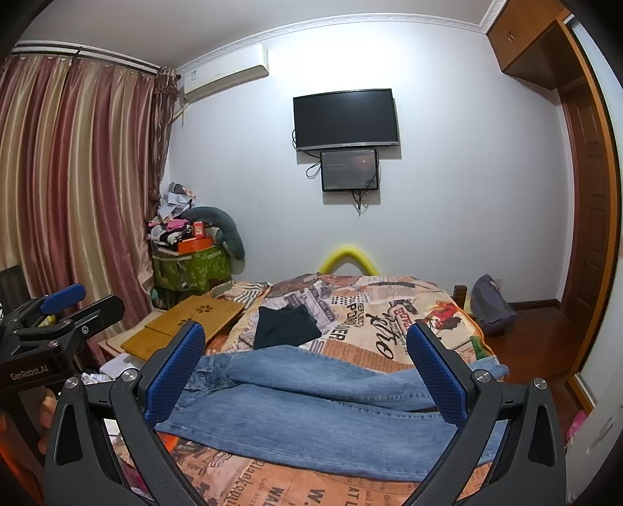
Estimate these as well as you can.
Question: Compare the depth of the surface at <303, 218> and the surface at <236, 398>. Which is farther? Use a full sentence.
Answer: Of the surface at <303, 218> and the surface at <236, 398>, the camera is farther from the surface at <303, 218>.

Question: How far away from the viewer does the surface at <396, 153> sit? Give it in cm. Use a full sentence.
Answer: The depth at the surface at <396, 153> is 150 centimetres.

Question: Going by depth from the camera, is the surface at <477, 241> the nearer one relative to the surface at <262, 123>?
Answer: Yes

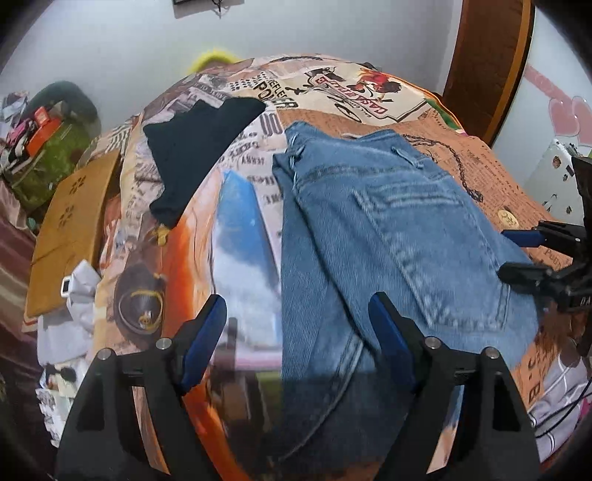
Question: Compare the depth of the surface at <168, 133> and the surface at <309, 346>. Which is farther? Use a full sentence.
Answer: Of the surface at <168, 133> and the surface at <309, 346>, the camera is farther from the surface at <168, 133>.

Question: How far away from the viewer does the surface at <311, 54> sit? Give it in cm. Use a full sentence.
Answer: The depth at the surface at <311, 54> is 64 centimetres.

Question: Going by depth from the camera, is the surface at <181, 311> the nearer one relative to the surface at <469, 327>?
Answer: No

